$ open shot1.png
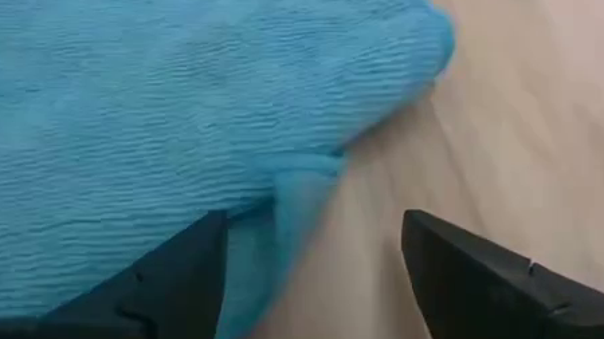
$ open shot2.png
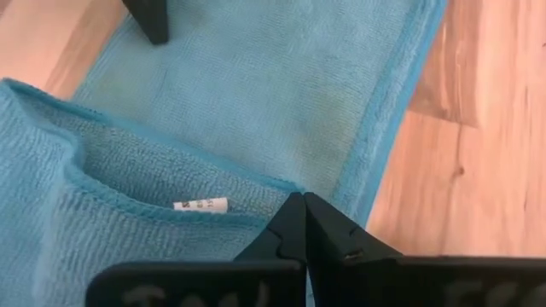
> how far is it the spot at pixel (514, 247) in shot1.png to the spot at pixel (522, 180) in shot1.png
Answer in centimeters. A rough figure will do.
2 centimetres.
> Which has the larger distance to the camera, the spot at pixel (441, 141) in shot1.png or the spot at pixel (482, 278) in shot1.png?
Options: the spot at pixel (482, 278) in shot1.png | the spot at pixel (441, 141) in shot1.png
the spot at pixel (441, 141) in shot1.png
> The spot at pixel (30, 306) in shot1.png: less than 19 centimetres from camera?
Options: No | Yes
Yes
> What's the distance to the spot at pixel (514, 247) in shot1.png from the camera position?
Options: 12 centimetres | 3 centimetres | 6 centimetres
12 centimetres
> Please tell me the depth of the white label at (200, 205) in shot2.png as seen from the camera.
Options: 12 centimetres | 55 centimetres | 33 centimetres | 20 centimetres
12 centimetres
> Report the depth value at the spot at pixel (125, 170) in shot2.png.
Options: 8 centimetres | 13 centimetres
13 centimetres
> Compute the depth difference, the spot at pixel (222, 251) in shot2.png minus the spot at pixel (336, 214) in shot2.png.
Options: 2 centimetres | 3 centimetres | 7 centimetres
3 centimetres
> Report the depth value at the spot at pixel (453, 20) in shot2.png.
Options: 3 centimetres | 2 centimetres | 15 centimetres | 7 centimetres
15 centimetres
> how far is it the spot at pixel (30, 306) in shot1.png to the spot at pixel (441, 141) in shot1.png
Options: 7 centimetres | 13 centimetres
13 centimetres
